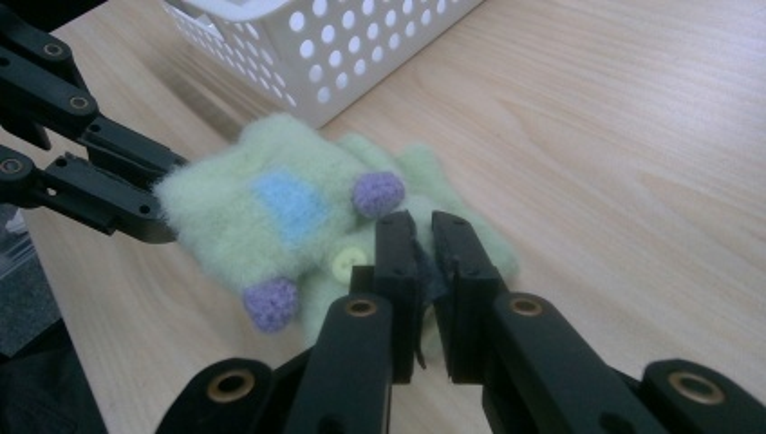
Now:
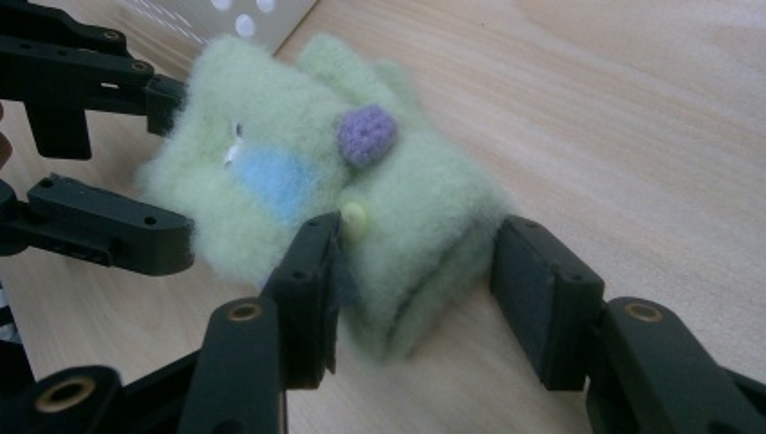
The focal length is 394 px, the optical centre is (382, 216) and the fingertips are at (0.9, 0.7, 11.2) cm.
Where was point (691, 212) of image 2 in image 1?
[621, 281]
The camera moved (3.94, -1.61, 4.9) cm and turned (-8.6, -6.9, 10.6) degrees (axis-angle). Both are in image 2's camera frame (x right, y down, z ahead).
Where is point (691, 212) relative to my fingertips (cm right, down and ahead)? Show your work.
Same point in image 1: (621, 281)
Lens distortion: small
With the camera's turn undone = (621, 281) rotated by (8.6, 6.9, -10.6) degrees = (693, 171)
Shift in y = 171 - 212 = -41 px
Pixels from centre = 171 - 216 = -45 px
Depth = (focal length × move down - pixels from centre × move ahead) / shift = (394 × (-1.61) - (-45) × 4.9) / (-41) = (-634.34 - (-220.5)) / (-41) = -413.84 / (-41) = 10.1 cm
Right of the camera = (x - centre x) × depth / focal length = (691 - 382) × 10.1 / 394 = 7.9 cm
Down from the camera = (y - centre y) × depth / focal length = (212 - 216) × 10.1 / 394 = -0.1 cm
Offset = (right, down, depth) - fingertips = (7.9, -0.1, 10.1) - (0.9, 0.7, 11.2) = (7.0, -0.8, -1.1) cm
If I closed now, would that point be between the fingertips? no
